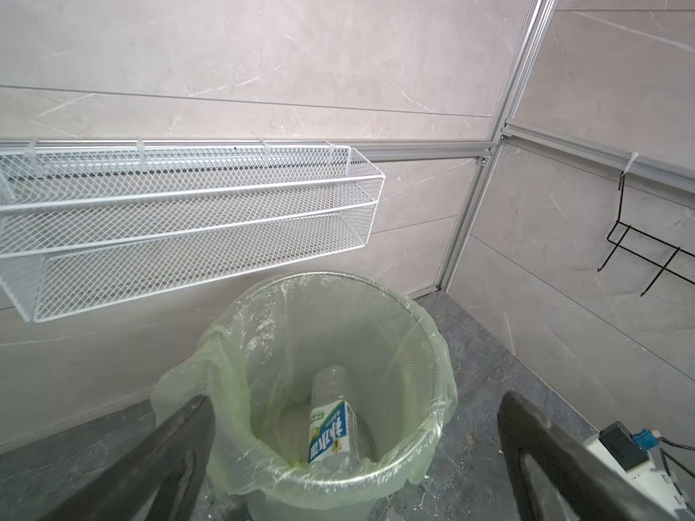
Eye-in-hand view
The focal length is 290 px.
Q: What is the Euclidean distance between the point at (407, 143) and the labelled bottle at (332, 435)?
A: around 50.4 cm
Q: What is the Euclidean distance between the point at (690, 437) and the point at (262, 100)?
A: around 93.1 cm
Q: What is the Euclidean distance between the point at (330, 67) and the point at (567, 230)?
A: around 59.4 cm
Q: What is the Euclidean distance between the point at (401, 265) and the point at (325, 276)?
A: around 39.6 cm
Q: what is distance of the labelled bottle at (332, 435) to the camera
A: around 43.2 cm
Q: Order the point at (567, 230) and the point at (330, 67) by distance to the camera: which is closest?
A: the point at (330, 67)
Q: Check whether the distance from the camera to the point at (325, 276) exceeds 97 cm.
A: no
